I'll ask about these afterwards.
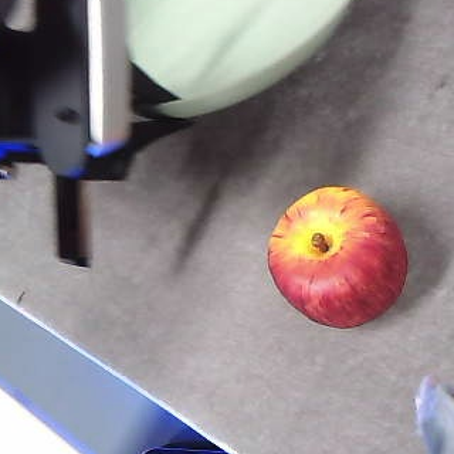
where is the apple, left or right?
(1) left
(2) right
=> 2
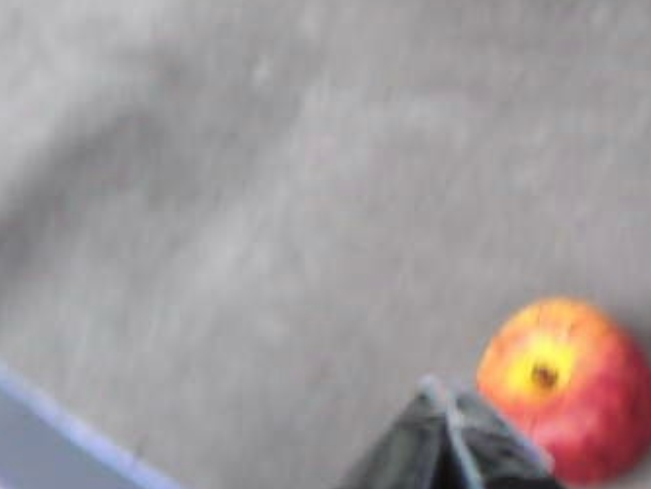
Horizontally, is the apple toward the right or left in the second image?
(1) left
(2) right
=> 2
